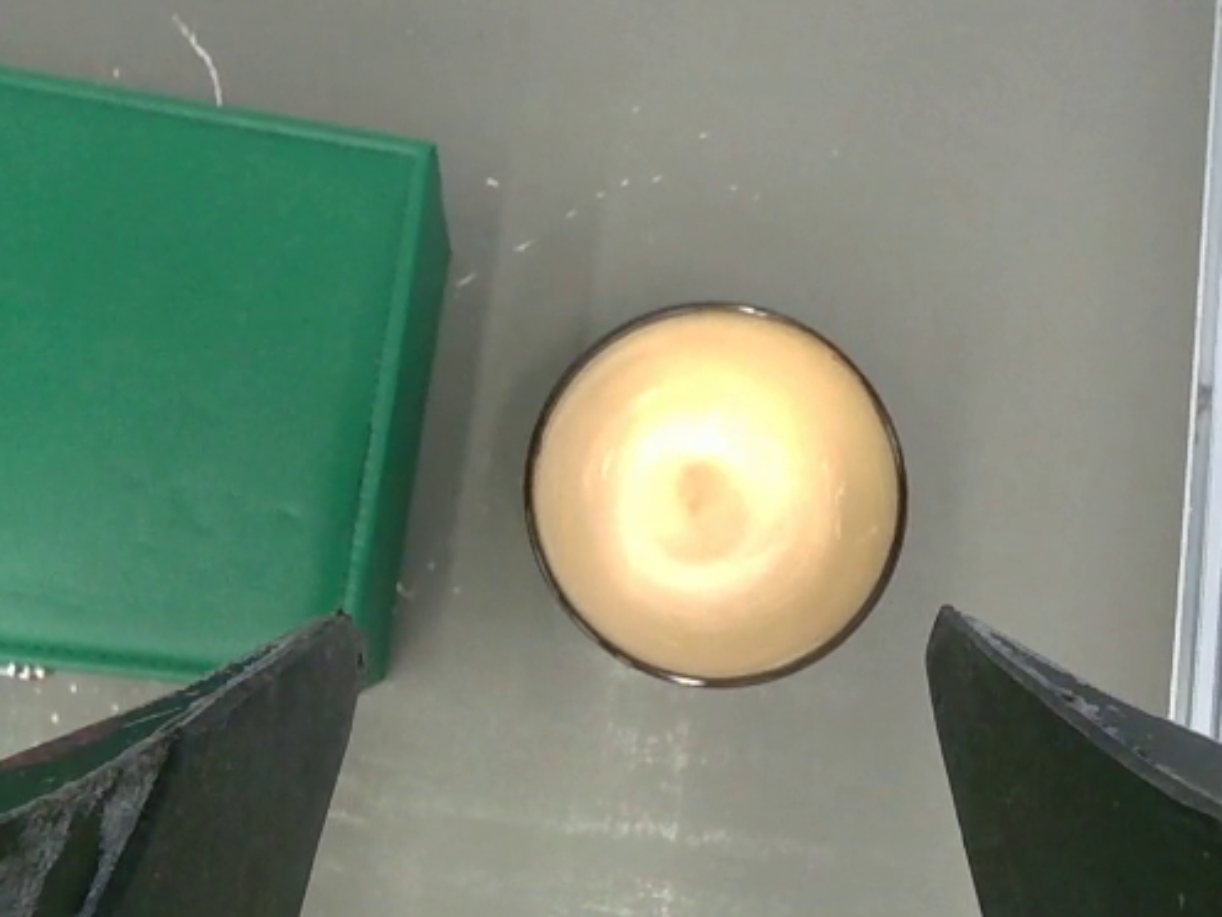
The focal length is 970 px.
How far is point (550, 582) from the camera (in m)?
0.309
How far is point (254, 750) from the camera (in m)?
0.109
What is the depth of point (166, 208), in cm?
28.1
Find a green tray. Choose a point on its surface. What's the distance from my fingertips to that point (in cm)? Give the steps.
Where the fingertips would meet: at (643, 632), depth ≈ 14.9 cm
Green tray: at (161, 306), depth ≈ 27.8 cm
Ahead = object depth − fingertip depth = 27.8 − 14.9 = 12.9 cm
Right of the fingertips ≈ -14.3 cm
Down from the fingertips ≈ -7.6 cm
Total distance = √(ahead² + right² + down²) = √(12.9² + (-14.3)² + (-7.6)²) = 20.7 cm
